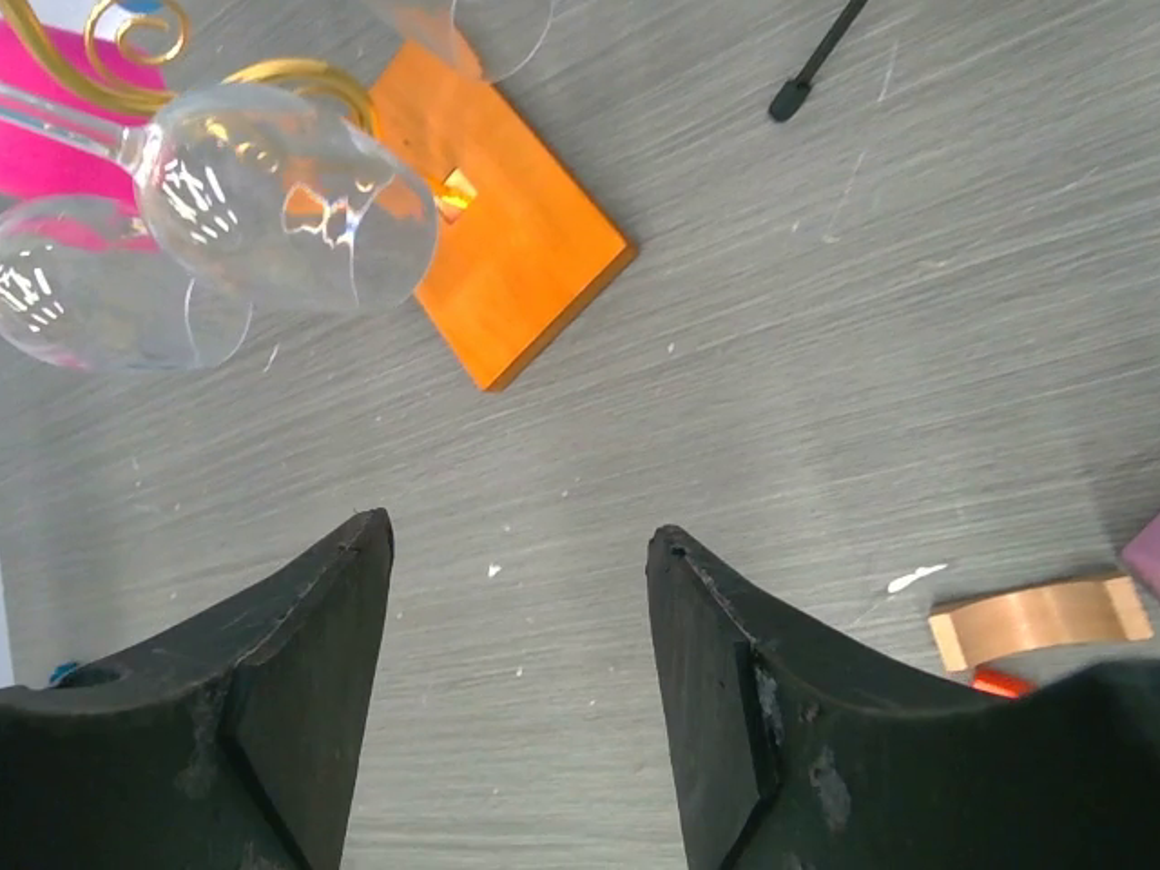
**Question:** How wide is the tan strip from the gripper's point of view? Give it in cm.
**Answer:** 2.5 centimeters.

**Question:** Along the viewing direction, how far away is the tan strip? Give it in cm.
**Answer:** 32.0 centimeters.

